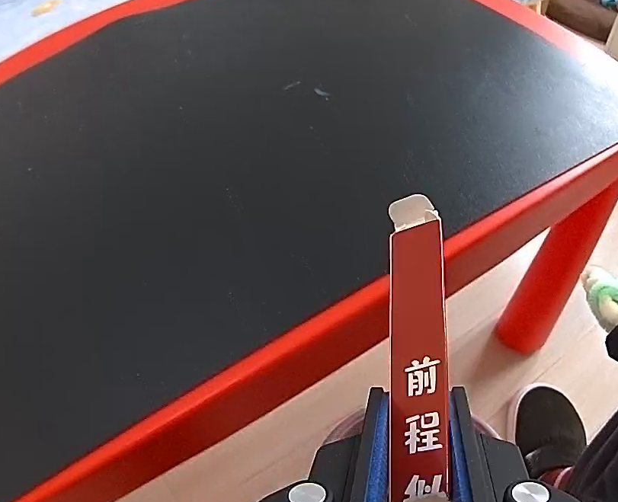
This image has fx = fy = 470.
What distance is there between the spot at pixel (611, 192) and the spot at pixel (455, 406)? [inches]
16.6
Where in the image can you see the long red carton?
(418, 330)
